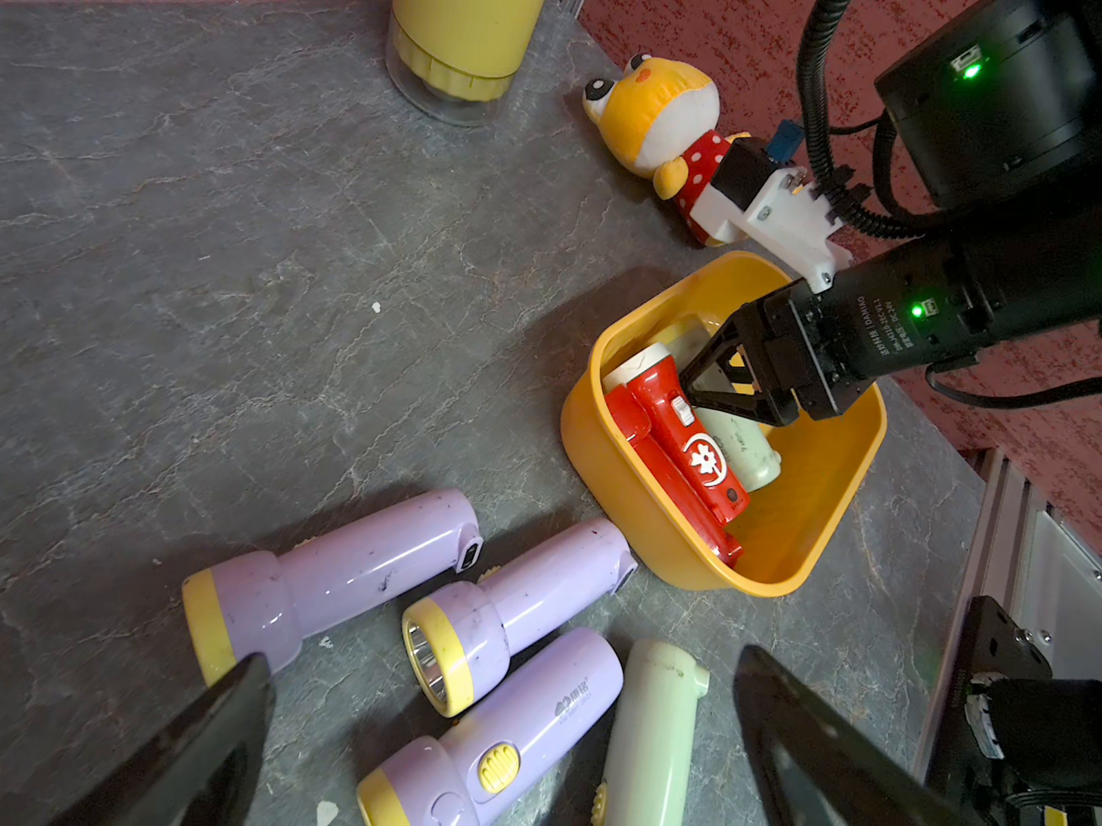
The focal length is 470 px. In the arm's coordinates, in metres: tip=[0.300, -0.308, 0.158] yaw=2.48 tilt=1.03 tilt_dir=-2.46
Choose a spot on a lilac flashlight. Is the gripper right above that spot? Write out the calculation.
Lilac flashlight: at (470, 626)
Where the gripper would land: (392, 685)
Offset right in the image ≈ 0.022 m
Offset up in the image ≈ 0.020 m
Image right, in the arm's axes = (cos(yaw), sin(yaw)) = (cos(2.48), sin(2.48)) = (-0.789, 0.614)
Image up, in the arm's axes = (-sin(yaw), cos(yaw)) = (-0.614, -0.789)
Move = offset right × image right + offset up × image up = 0.022 × (-0.789, 0.614) + 0.020 × (-0.614, -0.789) = (-0.030, -0.002) m
Goal = tip + move = (0.300, -0.308) + (-0.030, -0.002) = (0.270, -0.310) m
Distance to move = √((-0.030)² + (-0.002)²) = 0.030 m
Lined up (within 0.02 m)? 0.030 ≥ 0.02, so no
